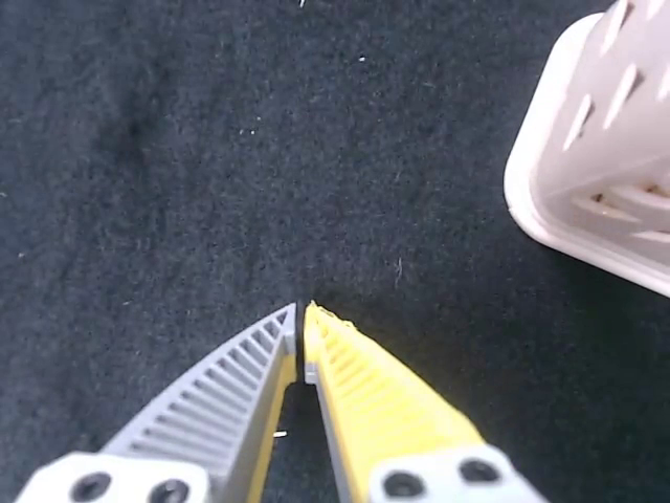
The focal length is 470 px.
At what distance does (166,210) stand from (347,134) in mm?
57

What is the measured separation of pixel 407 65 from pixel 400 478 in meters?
0.114

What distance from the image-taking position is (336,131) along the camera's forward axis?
141 mm

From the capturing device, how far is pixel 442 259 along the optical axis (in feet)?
0.457

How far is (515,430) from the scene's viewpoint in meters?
0.136

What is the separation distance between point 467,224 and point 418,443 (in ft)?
0.242

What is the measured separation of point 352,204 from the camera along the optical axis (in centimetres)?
13.9

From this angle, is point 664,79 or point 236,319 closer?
point 664,79

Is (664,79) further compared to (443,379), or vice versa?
(443,379)

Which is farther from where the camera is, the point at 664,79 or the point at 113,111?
the point at 113,111

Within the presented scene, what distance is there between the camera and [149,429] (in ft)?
0.291

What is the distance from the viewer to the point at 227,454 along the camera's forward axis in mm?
84

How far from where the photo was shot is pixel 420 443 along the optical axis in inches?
3.34

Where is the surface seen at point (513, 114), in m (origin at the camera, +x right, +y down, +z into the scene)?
(0.057, -0.039, 0.144)

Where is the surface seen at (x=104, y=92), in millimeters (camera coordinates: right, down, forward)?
(-64, -44, 139)

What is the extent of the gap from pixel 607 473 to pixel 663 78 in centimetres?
11.0

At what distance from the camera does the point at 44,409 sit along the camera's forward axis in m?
0.131

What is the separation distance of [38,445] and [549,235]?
154mm

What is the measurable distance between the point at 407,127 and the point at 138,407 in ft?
0.364

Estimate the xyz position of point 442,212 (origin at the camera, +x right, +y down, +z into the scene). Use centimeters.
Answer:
(3.5, -1.0, 14.0)

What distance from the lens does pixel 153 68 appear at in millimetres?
141
